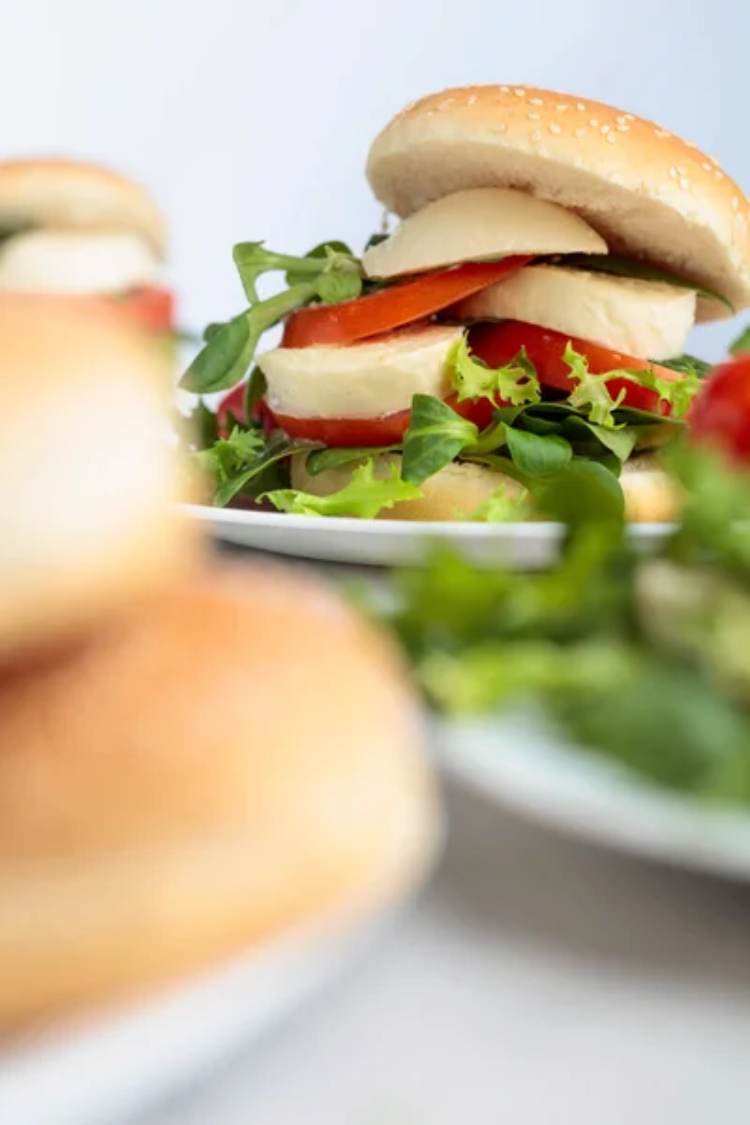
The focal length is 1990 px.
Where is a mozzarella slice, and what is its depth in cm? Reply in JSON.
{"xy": [480, 233], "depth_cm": 55.1}
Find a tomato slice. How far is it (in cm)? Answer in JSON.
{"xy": [394, 304], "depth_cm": 56.3}
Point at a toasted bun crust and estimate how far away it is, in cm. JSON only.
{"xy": [484, 480], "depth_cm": 54.3}
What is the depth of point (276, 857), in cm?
27.7
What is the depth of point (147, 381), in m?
0.288
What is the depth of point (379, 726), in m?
0.284
